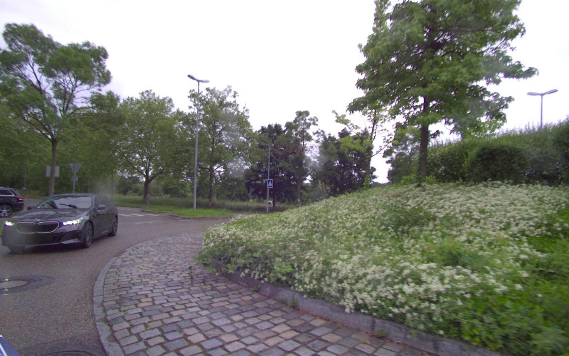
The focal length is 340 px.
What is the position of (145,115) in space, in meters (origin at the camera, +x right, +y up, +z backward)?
(-17.72, 7.73, -42.05)

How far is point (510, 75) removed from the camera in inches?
271

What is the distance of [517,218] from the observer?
516cm

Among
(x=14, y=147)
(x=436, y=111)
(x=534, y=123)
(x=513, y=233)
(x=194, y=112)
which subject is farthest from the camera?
(x=14, y=147)

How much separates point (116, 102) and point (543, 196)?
17291 mm

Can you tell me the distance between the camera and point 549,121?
11.7m

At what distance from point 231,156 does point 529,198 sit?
2813 centimetres

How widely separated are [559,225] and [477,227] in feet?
3.67

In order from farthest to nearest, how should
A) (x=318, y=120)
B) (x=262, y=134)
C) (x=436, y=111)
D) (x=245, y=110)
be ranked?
(x=262, y=134) → (x=245, y=110) → (x=318, y=120) → (x=436, y=111)

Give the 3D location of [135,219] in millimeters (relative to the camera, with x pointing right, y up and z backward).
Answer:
(-8963, -2422, -19880)

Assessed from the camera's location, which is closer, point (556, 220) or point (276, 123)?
point (556, 220)

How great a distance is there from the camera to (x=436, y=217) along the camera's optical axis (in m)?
5.71

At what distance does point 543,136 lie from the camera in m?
11.2

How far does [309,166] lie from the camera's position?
1142 inches

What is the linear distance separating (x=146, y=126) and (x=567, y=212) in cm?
3872

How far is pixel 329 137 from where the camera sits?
3713 centimetres

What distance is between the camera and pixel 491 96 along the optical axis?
7386 mm

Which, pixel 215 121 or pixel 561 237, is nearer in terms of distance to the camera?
pixel 561 237

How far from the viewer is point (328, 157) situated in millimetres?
28960

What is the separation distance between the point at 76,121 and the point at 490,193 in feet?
57.2

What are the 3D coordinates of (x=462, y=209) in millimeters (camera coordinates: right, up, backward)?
(2858, -493, -5631)

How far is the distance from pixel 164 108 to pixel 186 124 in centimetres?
945

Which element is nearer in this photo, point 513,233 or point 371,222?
point 513,233
